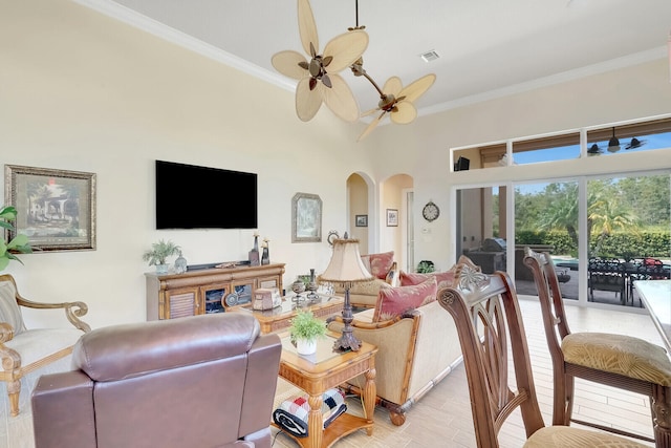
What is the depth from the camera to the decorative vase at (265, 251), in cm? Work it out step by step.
Edge pixels: (265, 238), (265, 264)
Real size parallel to the image plane ≈ 41.6 cm
Apparent size = 264 − 238 = 26 px
Focal length ≈ 320 px
Depth = focal length × real size ÷ apparent size = 320 × 41.6 ÷ 26 = 512.0 cm
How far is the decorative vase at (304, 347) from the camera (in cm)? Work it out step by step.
Edge pixels: (295, 347), (316, 347)
Real size parallel to the image plane ≈ 13.6 cm
Apparent size = 316 − 295 = 21 px
Depth = focal length × real size ÷ apparent size = 320 × 13.6 ÷ 21 = 207.2 cm
